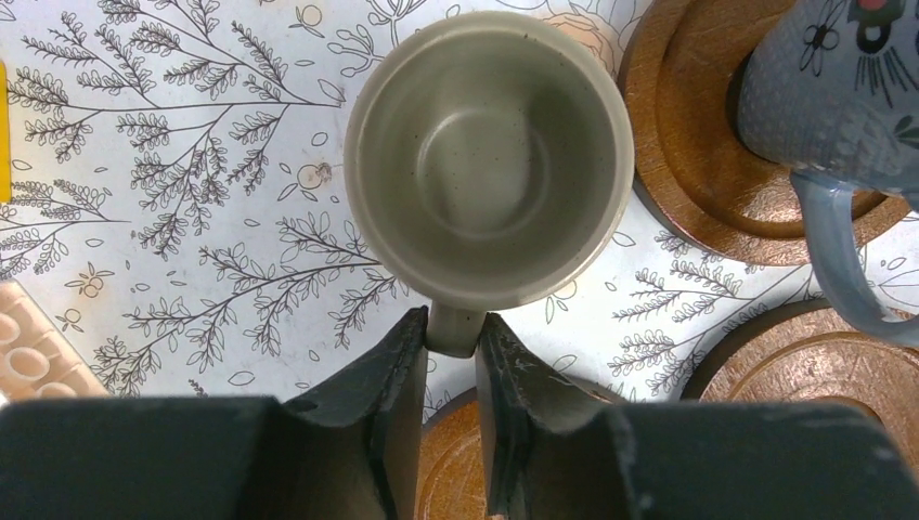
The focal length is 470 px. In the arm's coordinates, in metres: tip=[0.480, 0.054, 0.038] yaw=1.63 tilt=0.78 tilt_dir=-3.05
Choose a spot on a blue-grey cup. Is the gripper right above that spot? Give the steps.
Blue-grey cup: at (833, 86)
Where the gripper would land: (454, 323)
Offset right in the picture: about 0.083 m
Offset up in the picture: about 0.062 m
Picture right, in the arm's axes = (cos(yaw), sin(yaw)) = (cos(1.63), sin(1.63)) = (-0.059, 0.998)
Picture up, in the arm's axes = (-sin(yaw), cos(yaw)) = (-0.998, -0.059)
Move = offset right * picture right + offset up * picture up = 0.083 * (-0.059, 0.998) + 0.062 * (-0.998, -0.059) = (-0.067, 0.079) m
Target = tip + move = (0.480, 0.054) + (-0.067, 0.079) = (0.413, 0.133) m
Length of the move = sqrt((-0.067)^2 + 0.079^2) = 0.104 m
Lined up (within 0.02 m)? 0.104 >= 0.02, so no
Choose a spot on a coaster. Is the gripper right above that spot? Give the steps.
Coaster: at (694, 141)
Where the gripper would land: (454, 323)
Offset right in the picture: about 0.079 m
Offset up in the picture: about 0.059 m
Picture right, in the arm's axes = (cos(yaw), sin(yaw)) = (cos(1.63), sin(1.63)) = (-0.059, 0.998)
Picture up, in the arm's axes = (-sin(yaw), cos(yaw)) = (-0.998, -0.059)
Move = offset right * picture right + offset up * picture up = 0.079 * (-0.059, 0.998) + 0.059 * (-0.998, -0.059) = (-0.064, 0.075) m
Target = tip + move = (0.480, 0.054) + (-0.064, 0.075) = (0.416, 0.129) m
Length of the move = sqrt((-0.064)^2 + 0.075^2) = 0.099 m
Lined up (within 0.02 m)? 0.099 >= 0.02, so no
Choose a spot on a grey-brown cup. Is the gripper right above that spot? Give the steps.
Grey-brown cup: at (488, 157)
Where the gripper would land: (454, 323)
Offset right in the picture: about 0.010 m
Offset up in the picture: about 0.050 m
Picture right, in the arm's axes = (cos(yaw), sin(yaw)) = (cos(1.63), sin(1.63)) = (-0.059, 0.998)
Picture up, in the arm's axes = (-sin(yaw), cos(yaw)) = (-0.998, -0.059)
Move = offset right * picture right + offset up * picture up = 0.010 * (-0.059, 0.998) + 0.050 * (-0.998, -0.059) = (-0.050, 0.007) m
Target = tip + move = (0.480, 0.054) + (-0.050, 0.007) = (0.430, 0.061) m
Length of the move = sqrt((-0.050)^2 + 0.007^2) = 0.050 m
Lined up (within 0.02 m)? 0.050 >= 0.02, so no
